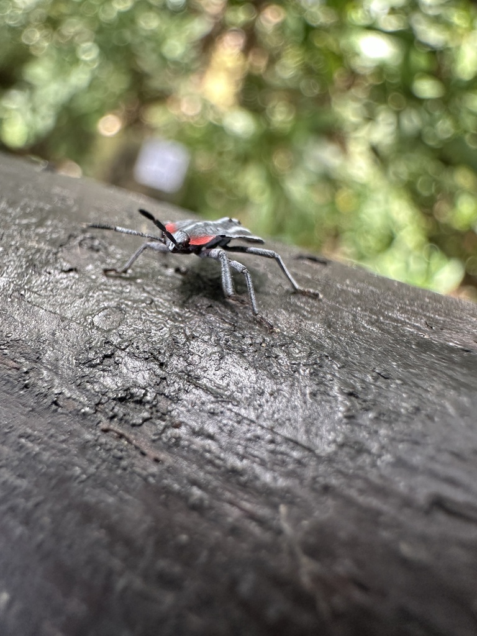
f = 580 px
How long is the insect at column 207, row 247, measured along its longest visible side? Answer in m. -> 0.029
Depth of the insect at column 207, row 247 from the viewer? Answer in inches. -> 2.8
